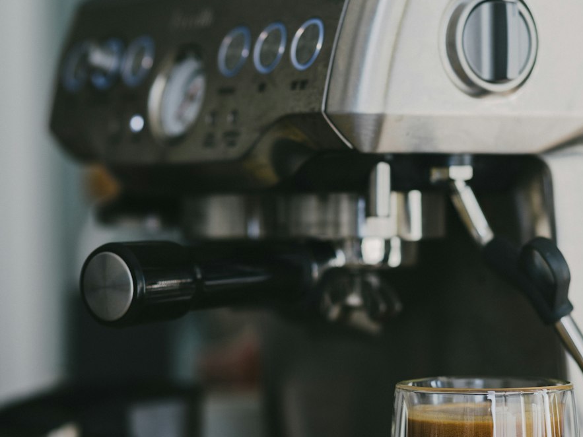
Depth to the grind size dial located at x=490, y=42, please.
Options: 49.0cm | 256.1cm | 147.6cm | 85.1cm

85.1cm

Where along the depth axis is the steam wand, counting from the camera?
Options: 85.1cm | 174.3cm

85.1cm

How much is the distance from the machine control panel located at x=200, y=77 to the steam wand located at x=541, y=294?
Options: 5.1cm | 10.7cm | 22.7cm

22.7cm

